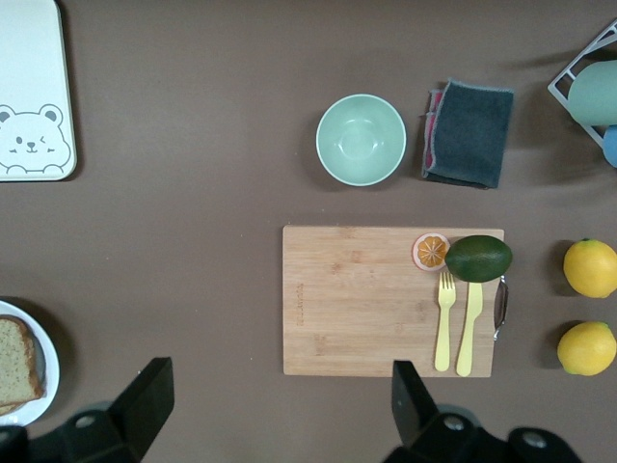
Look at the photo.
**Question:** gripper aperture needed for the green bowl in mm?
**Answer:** Probably around 119mm.

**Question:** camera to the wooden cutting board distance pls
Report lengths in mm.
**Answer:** Its depth is about 574mm.

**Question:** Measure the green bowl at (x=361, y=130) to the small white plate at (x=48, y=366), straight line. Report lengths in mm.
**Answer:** Around 606mm, point to point.

